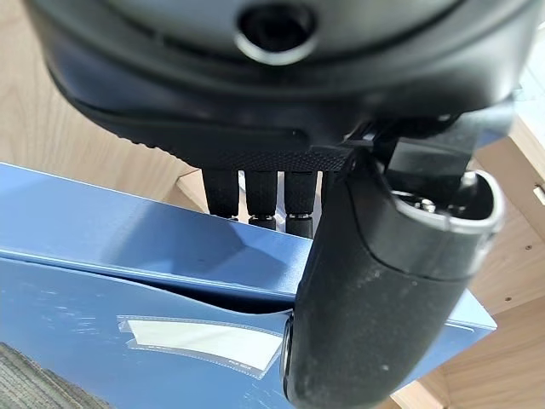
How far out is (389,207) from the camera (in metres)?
0.056

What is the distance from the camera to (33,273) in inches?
3.76

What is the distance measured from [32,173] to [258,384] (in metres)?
0.156

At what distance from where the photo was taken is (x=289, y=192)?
0.159 metres

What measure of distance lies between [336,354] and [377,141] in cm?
6.3

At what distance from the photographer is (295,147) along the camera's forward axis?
0.066 m

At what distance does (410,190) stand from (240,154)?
6.8 cm

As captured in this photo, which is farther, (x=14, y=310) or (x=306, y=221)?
(x=306, y=221)

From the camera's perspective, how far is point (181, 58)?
1.74 inches

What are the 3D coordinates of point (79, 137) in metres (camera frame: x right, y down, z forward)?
(-0.217, -0.082, 0.273)

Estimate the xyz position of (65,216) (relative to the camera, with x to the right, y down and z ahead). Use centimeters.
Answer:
(-8.8, 0.1, 10.4)

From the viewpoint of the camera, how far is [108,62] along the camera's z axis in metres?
0.046

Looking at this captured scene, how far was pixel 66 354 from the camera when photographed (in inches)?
5.31

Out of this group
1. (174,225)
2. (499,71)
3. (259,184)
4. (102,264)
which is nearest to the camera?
(499,71)

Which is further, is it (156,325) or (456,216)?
(156,325)

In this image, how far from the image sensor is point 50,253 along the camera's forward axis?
0.303ft

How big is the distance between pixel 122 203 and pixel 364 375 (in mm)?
116

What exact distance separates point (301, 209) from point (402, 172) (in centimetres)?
10.7

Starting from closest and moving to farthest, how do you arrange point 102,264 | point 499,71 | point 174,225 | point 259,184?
point 499,71
point 102,264
point 174,225
point 259,184

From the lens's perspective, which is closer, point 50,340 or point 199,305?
point 199,305

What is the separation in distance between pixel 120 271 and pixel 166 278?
0.016m

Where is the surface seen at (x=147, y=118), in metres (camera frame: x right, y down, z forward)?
(-0.030, -0.021, 0.057)

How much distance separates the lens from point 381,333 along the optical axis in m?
0.071
